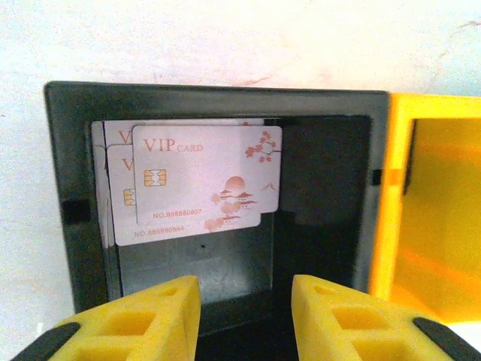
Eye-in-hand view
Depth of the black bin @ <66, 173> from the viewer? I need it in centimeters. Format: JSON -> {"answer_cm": 8.0}
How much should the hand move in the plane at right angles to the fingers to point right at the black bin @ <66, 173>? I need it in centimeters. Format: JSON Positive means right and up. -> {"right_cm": -4.9, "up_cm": 3.9}
